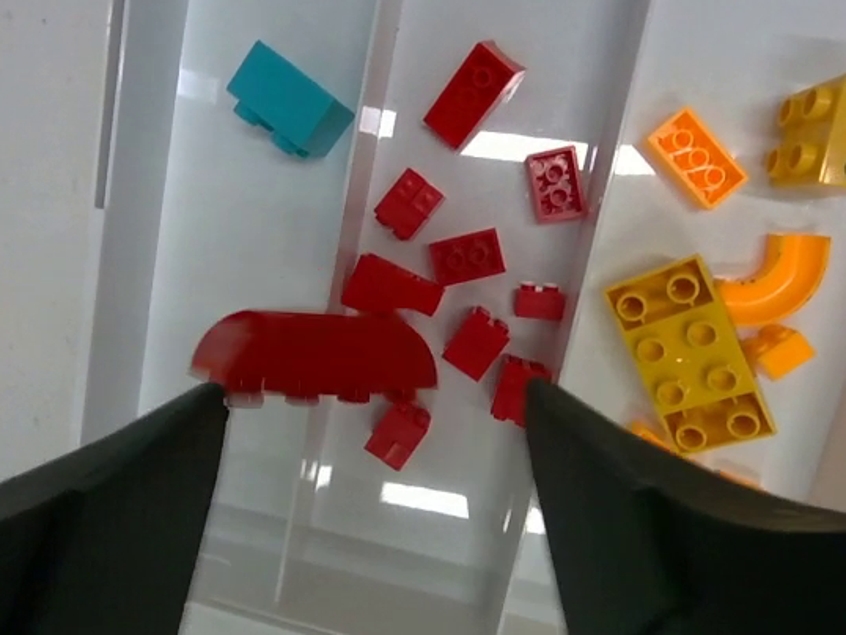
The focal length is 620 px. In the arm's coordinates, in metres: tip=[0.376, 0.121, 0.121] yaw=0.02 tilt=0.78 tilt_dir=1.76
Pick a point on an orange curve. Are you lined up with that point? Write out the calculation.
Orange curve: at (782, 285)
Going straight down, the gripper lands at: (421, 339)
Error right in the image ≈ 0.122 m
Error up in the image ≈ 0.020 m
Image right, in the arm's axes = (cos(yaw), sin(yaw)) = (cos(0.02), sin(0.02)) = (1.000, 0.020)
Image up, in the arm's axes = (-sin(yaw), cos(yaw)) = (-0.020, 1.000)
Move = error right · image right + error up · image up = 0.122 · (1.000, 0.020) + 0.020 · (-0.020, 1.000) = (0.122, 0.022) m
New position = tip + move = (0.376, 0.121) + (0.122, 0.022) = (0.498, 0.143) m
Length of the move = √(0.122² + 0.022²) = 0.124 m
Lined up (within 0.02 m)? 0.124 ≥ 0.02, so no
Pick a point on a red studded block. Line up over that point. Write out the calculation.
Red studded block: at (485, 80)
Going straight down, the gripper lands at: (421, 339)
Error right in the image ≈ 0.024 m
Error up in the image ≈ 0.088 m
Image right, in the arm's axes = (cos(yaw), sin(yaw)) = (cos(0.02), sin(0.02)) = (1.000, 0.020)
Image up, in the arm's axes = (-sin(yaw), cos(yaw)) = (-0.020, 1.000)
Move = error right · image right + error up · image up = 0.024 · (1.000, 0.020) + 0.088 · (-0.020, 1.000) = (0.022, 0.088) m
New position = tip + move = (0.376, 0.121) + (0.022, 0.088) = (0.398, 0.209) m
Length of the move = √(0.022² + 0.088²) = 0.091 m
Lined up before moving (within 0.02 m)? 0.091 ≥ 0.02, so no
